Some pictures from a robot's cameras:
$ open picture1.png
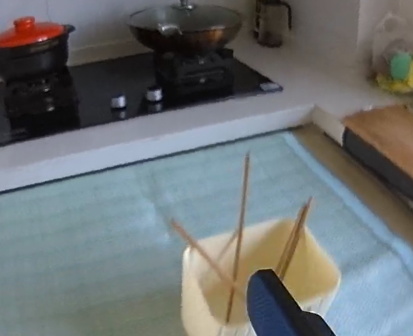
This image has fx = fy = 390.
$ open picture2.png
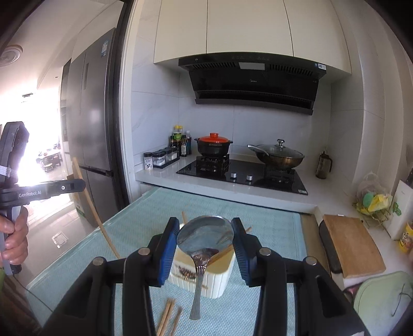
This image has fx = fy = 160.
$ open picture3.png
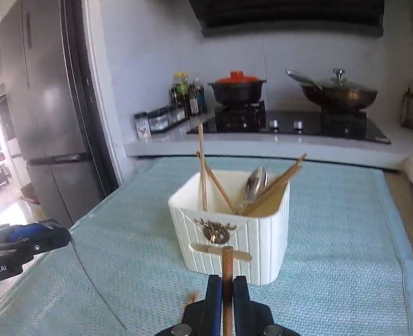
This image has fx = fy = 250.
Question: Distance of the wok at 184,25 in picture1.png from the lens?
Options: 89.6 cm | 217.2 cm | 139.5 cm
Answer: 89.6 cm

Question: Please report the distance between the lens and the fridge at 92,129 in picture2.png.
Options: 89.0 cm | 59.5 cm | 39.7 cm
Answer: 89.0 cm

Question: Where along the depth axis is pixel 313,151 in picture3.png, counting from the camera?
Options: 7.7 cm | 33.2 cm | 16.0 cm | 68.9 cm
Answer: 68.9 cm

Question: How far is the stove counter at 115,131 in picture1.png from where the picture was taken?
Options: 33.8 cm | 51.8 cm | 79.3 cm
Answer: 79.3 cm

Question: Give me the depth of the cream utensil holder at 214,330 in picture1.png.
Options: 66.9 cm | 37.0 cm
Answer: 37.0 cm

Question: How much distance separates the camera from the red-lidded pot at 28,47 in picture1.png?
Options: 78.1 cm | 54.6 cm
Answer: 78.1 cm

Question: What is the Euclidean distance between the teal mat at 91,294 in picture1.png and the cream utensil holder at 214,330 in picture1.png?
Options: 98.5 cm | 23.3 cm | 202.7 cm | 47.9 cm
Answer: 23.3 cm

